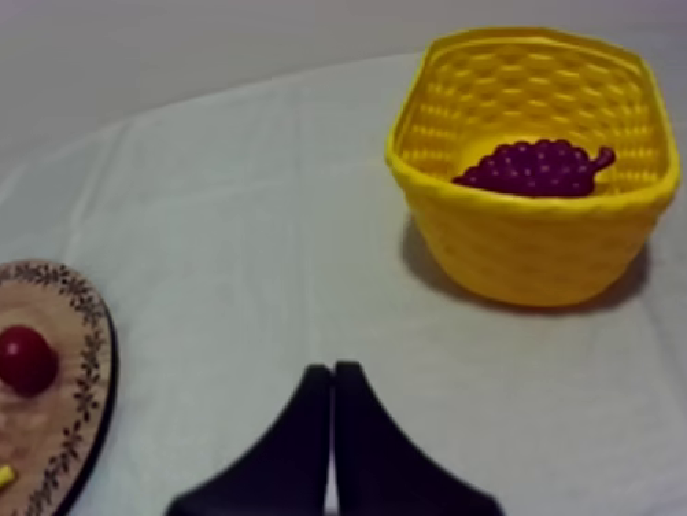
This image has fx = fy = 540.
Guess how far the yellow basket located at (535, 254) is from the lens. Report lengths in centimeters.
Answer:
28.8
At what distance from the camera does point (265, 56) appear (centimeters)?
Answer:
60.3
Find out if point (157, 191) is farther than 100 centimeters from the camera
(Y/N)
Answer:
N.
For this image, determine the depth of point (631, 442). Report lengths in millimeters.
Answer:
262
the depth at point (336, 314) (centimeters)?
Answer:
36.2
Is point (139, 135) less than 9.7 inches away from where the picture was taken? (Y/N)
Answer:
N.
